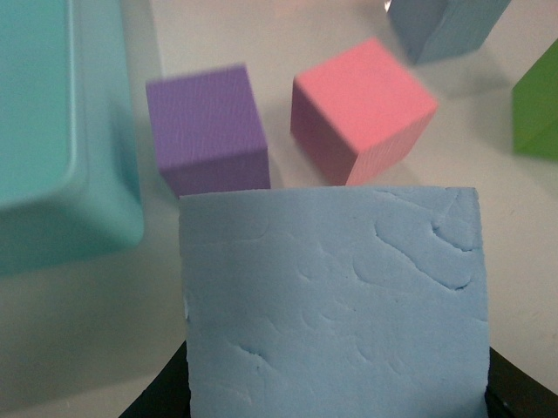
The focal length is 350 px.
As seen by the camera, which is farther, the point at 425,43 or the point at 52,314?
the point at 425,43

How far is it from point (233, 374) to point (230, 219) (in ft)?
0.09

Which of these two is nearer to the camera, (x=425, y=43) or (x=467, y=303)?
(x=467, y=303)

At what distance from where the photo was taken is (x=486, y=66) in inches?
11.19

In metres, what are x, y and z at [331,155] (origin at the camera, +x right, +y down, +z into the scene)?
(0.032, -0.035, 0.210)

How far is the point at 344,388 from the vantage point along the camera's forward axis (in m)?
0.06

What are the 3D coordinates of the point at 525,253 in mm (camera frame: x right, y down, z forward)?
(164, 26, 229)

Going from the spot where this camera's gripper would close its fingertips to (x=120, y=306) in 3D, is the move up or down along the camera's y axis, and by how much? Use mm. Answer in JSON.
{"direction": "down", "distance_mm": 36}

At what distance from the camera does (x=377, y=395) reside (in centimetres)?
6.2

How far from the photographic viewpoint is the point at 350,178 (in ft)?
0.70

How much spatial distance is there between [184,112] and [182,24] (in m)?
0.16

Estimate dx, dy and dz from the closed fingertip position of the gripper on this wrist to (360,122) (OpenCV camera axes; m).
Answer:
(0.035, -0.071, 0.086)

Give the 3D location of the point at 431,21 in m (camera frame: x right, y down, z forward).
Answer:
(0.110, -0.140, 0.250)

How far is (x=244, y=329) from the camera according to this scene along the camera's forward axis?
63 millimetres

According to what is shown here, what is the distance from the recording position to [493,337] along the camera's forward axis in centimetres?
21.0

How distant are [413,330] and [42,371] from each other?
0.23m

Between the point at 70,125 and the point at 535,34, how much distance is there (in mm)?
364

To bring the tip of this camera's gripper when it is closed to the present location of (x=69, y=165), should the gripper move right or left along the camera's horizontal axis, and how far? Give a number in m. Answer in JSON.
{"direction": "left", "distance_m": 0.088}

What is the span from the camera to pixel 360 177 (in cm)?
22.2

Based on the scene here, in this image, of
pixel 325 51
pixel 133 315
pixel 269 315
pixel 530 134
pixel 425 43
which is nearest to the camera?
pixel 269 315

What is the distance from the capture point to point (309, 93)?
194 mm

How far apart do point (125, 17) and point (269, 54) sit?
133mm

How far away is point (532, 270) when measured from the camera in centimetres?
22.5

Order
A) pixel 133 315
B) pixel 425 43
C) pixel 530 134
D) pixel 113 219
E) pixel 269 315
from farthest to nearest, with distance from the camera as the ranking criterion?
pixel 425 43
pixel 530 134
pixel 133 315
pixel 113 219
pixel 269 315

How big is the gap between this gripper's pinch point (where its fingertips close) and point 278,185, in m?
0.15

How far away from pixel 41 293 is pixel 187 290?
206mm

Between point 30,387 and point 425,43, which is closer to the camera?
point 30,387
